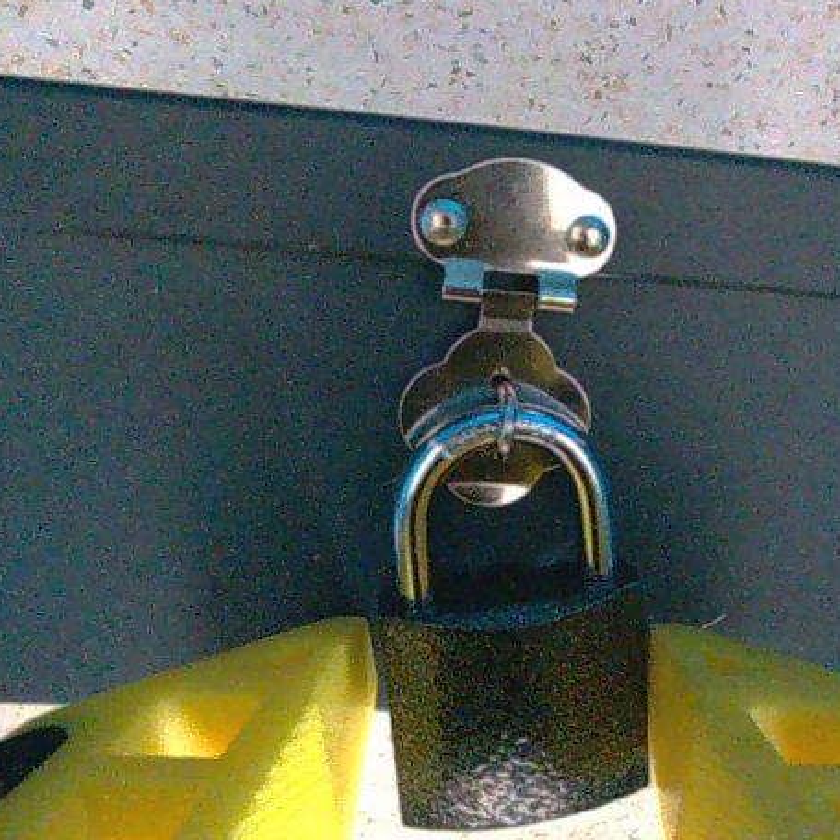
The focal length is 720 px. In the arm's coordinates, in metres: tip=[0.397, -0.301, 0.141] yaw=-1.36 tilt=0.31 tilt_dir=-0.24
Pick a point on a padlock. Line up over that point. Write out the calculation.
Padlock: at (509, 693)
Spot straight below the gripper: (503, 660)
Gap right in the picture ≈ 0.000 m
Gap up in the picture ≈ 0.002 m
Picture right, in the arm's axes = (cos(yaw), sin(yaw)) = (cos(-1.36), sin(-1.36)) = (0.209, -0.978)
Picture up, in the arm's axes = (-sin(yaw), cos(yaw)) = (0.978, 0.209)
Move = gap right × picture right + gap up × picture up = 0.000 × (0.209, -0.978) + 0.002 × (0.978, 0.209) = (0.002, 0.000) m
Goal = tip + move = (0.397, -0.301) + (0.002, 0.000) = (0.399, -0.301) m
Length of the move = √(0.002² + 0.000²) = 0.002 m
Lined up to begin with (within 0.02 m)? 0.002 < 0.02, so yes
